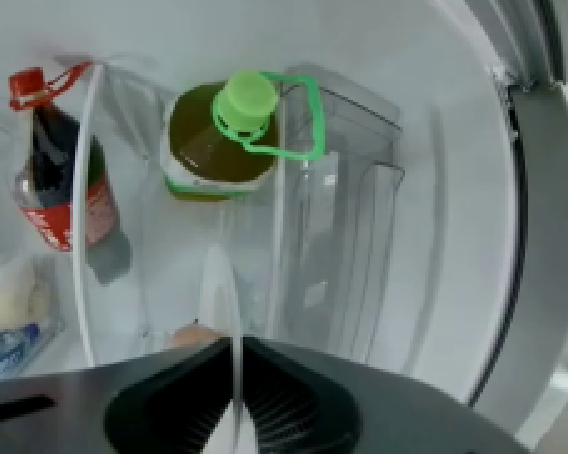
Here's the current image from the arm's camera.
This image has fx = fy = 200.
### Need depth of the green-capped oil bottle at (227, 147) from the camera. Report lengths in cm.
13.7

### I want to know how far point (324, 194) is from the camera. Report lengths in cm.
20.4

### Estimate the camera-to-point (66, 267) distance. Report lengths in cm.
27.6

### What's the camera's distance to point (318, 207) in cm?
20.3

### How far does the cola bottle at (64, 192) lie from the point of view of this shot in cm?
11.6

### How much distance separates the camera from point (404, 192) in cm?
23.3

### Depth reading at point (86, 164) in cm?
11.3

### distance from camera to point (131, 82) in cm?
14.7

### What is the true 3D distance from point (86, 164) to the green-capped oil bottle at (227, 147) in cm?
11.7

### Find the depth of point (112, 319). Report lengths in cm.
31.9

